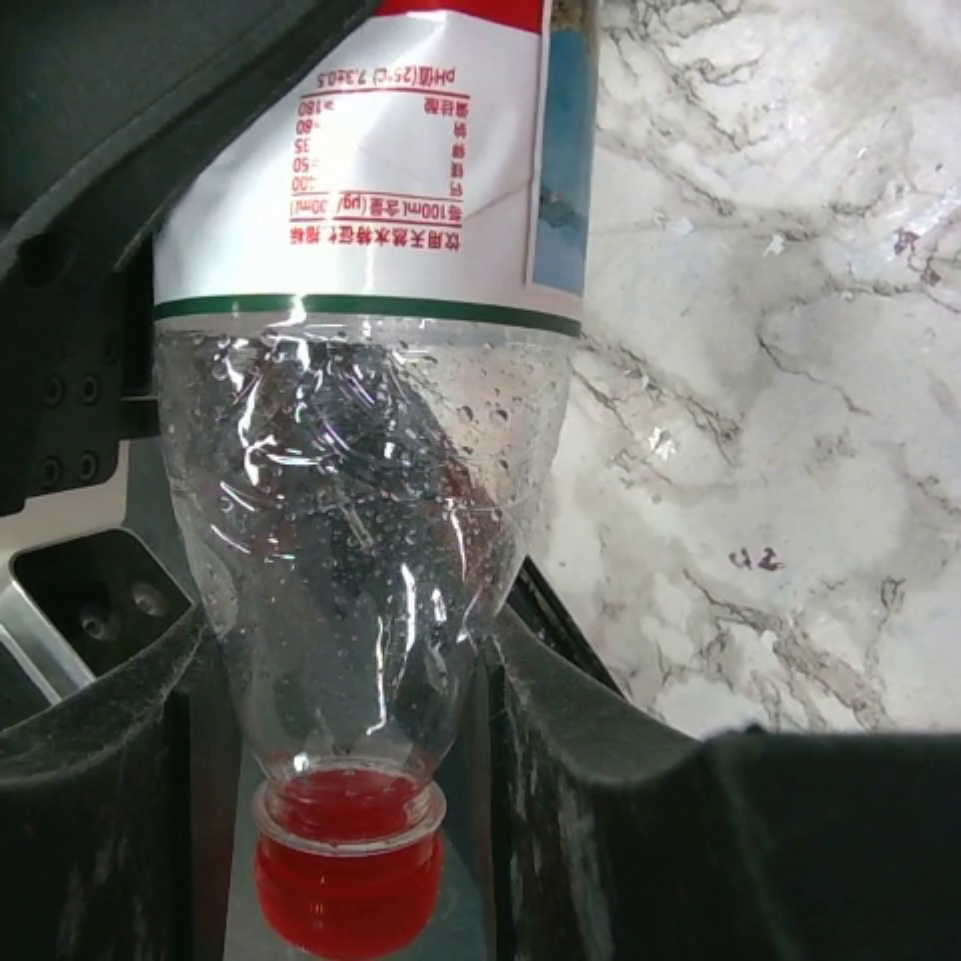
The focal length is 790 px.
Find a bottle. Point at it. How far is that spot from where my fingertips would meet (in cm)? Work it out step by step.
Where the fingertips would meet: at (365, 589), depth ~ 14.9 cm
Bottle: at (371, 271), depth ~ 9.8 cm
Ahead = object depth - fingertip depth = 9.8 - 14.9 = -5.1 cm
Right of the fingertips ~ 0.3 cm
Down from the fingertips ~ -4.6 cm
Distance = sqrt(ahead**2 + right**2 + down**2) = sqrt((-5.1)**2 + 0.3**2 + (-4.6)**2) = 6.9 cm
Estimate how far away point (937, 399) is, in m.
0.295
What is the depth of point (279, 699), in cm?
10.8
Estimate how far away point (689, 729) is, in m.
0.360
